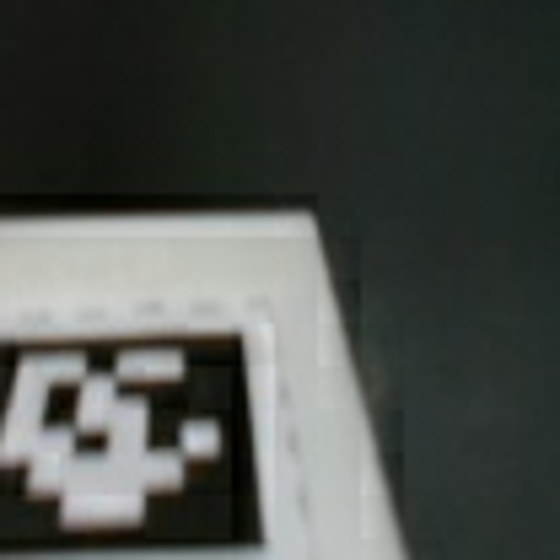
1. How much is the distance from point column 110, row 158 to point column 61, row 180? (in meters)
0.008 m
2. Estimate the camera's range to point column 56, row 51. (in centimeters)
12.9 cm
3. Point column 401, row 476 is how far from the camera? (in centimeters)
15.3 cm
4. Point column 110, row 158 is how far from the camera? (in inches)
5.3 in
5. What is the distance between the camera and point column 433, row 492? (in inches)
6.1 in
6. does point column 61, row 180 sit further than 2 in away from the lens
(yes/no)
Yes
